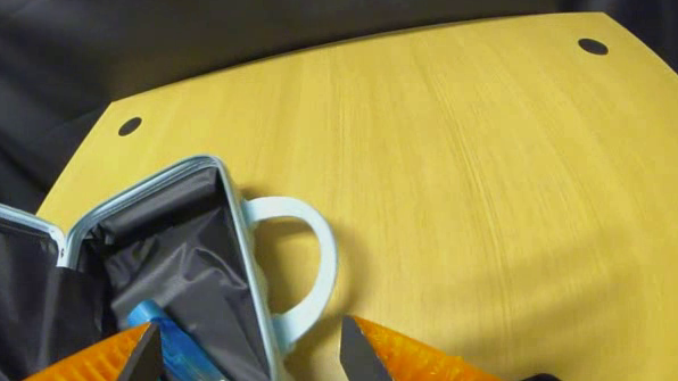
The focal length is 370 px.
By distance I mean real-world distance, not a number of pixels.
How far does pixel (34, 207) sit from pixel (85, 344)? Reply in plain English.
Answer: Close to 35.7 in.
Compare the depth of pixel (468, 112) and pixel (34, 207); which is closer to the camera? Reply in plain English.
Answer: Pixel (468, 112) is closer to the camera.
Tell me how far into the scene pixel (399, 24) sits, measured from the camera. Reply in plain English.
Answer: 24.4 in from the camera.
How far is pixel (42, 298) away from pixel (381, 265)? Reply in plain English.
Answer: Somewhere around 13.5 in.
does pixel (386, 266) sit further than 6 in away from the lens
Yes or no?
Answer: Yes.
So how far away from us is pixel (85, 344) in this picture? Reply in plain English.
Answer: Around 10.3 in.
